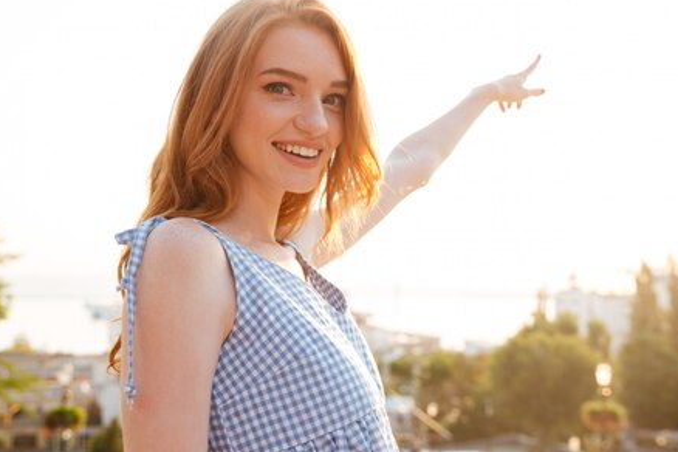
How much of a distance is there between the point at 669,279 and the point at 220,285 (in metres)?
30.9

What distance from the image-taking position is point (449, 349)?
3507 cm

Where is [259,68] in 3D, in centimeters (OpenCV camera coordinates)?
(-9, -18, 109)

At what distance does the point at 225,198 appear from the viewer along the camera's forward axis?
44.5 inches

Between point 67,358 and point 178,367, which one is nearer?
point 178,367

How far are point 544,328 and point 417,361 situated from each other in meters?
4.23

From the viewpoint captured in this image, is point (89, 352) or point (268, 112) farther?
point (89, 352)

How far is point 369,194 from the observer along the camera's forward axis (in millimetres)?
1351

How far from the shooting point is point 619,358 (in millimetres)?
27835

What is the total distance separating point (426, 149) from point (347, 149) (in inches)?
20.5

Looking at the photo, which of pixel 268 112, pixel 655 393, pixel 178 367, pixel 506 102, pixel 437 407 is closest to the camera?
pixel 178 367

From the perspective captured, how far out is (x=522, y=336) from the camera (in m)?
29.2

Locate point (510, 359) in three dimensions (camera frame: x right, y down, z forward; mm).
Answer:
(4944, 3869, 28060)

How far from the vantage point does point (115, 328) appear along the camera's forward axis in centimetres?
187

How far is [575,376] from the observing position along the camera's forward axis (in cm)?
2747

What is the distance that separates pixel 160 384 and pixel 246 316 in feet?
0.39

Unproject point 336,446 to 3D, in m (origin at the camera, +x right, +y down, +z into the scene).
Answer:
(0.00, 0.24, 1.06)

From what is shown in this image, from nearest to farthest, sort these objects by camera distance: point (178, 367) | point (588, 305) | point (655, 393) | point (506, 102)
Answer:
1. point (178, 367)
2. point (506, 102)
3. point (655, 393)
4. point (588, 305)

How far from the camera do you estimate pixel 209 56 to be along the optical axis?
109 centimetres

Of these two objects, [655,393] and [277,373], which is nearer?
[277,373]

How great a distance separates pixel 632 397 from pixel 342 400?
1074 inches

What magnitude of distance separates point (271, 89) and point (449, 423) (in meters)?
31.6

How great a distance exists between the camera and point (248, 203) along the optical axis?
1.18 meters
